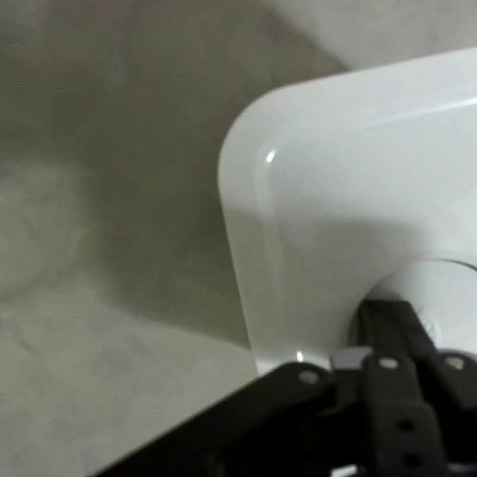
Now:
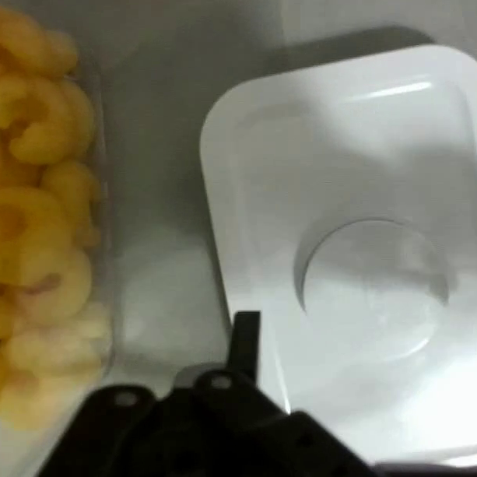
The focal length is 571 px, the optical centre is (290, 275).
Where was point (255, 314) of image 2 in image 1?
on the gripper
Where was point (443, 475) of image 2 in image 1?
on the gripper
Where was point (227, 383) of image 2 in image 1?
on the gripper
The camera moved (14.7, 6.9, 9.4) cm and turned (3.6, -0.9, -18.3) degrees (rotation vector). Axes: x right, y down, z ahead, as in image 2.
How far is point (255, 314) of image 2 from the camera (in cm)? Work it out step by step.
Match in image 1: it moves with the camera, so can't triangulate
Estimated depth ≈ 15.5 cm
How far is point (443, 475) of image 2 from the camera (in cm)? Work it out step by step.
Match in image 1: it moves with the camera, so can't triangulate
Estimated depth ≈ 9.5 cm
